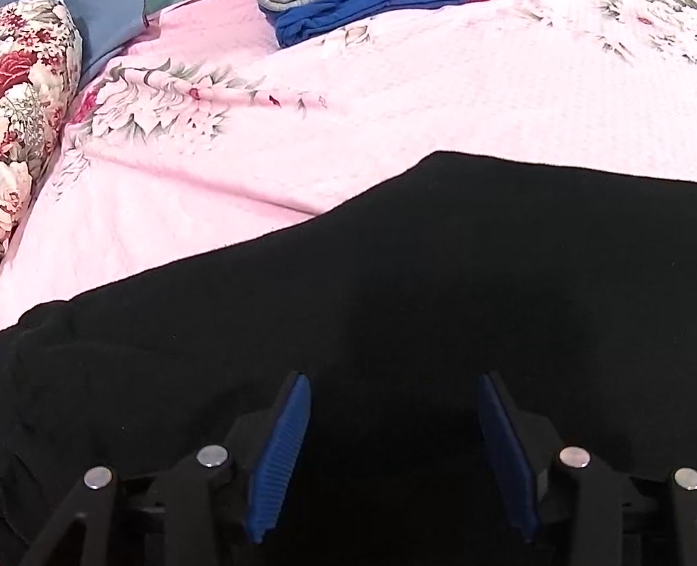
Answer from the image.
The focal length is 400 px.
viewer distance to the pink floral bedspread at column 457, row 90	10 in
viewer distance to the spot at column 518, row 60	10 in
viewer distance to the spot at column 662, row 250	5 in
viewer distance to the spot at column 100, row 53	16 in
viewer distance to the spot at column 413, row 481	5 in
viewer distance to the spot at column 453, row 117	9 in
